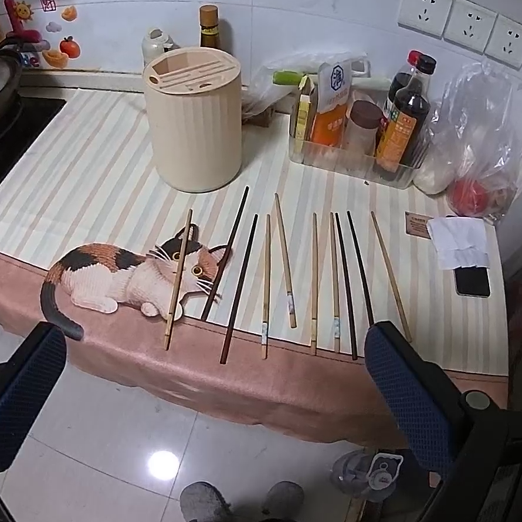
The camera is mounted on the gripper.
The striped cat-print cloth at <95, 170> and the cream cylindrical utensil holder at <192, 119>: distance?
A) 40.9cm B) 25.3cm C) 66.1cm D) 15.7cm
B) 25.3cm
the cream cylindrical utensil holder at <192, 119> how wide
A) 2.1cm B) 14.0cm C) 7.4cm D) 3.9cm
B) 14.0cm
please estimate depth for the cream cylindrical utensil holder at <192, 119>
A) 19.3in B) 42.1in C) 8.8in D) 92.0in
A) 19.3in
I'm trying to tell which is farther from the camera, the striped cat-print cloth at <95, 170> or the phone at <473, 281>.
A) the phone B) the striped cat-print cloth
B) the striped cat-print cloth
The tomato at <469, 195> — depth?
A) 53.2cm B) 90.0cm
A) 53.2cm
